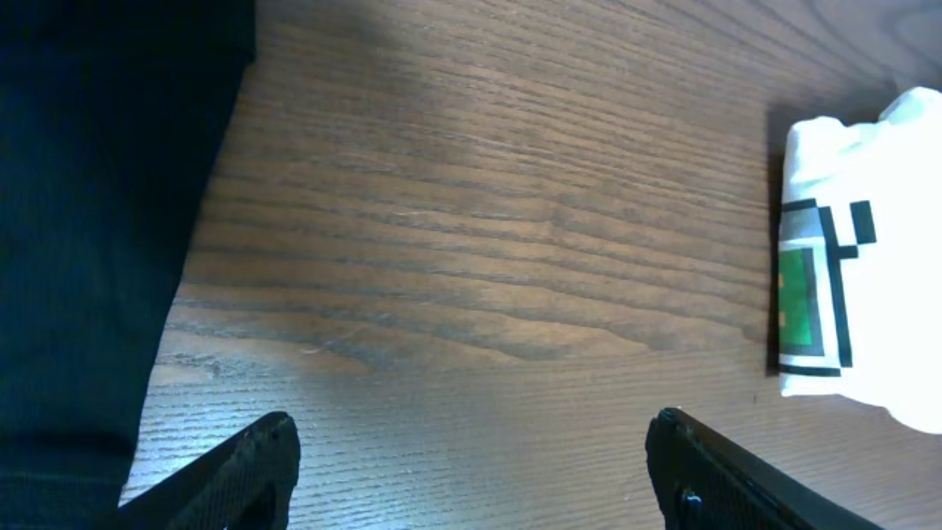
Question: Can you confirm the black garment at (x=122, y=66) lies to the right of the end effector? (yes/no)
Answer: no

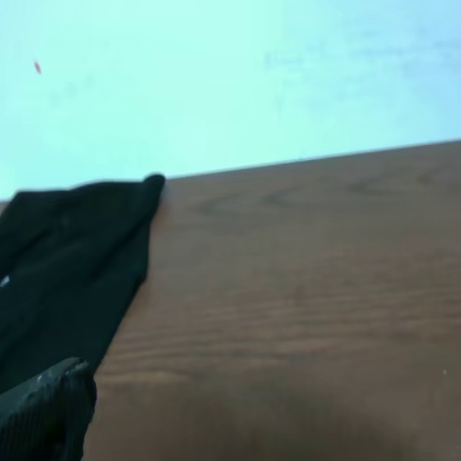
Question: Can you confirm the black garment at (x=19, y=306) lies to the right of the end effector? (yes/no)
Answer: no

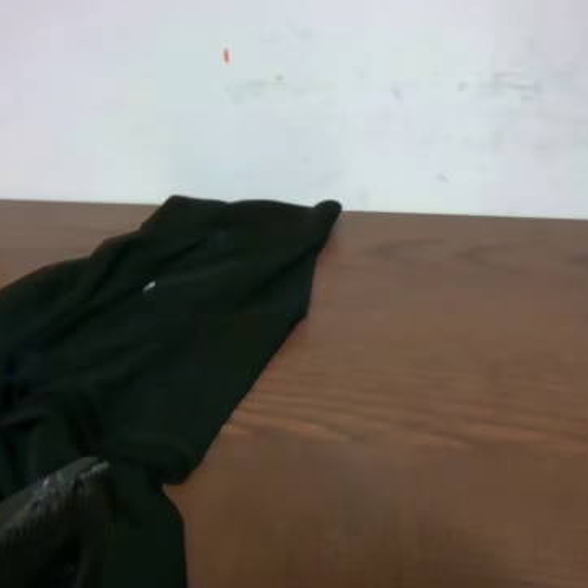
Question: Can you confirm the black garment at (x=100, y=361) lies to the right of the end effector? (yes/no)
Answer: no

